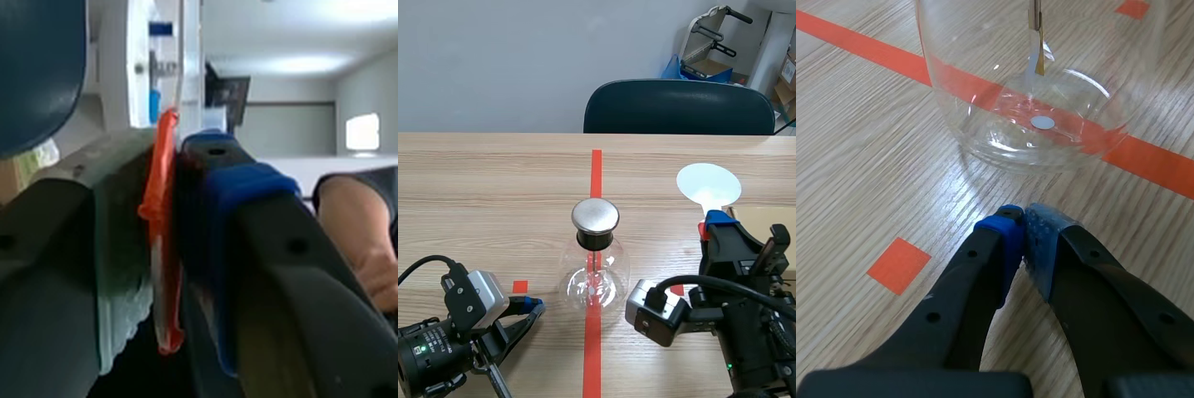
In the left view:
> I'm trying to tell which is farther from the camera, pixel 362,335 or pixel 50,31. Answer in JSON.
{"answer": "pixel 50,31"}
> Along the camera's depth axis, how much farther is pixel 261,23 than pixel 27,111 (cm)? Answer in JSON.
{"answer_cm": 234.3}
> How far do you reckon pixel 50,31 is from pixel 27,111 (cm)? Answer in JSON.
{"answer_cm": 6.8}
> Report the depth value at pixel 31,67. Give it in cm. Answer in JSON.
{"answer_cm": 59.5}
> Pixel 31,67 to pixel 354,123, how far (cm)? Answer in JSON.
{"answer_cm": 291.8}
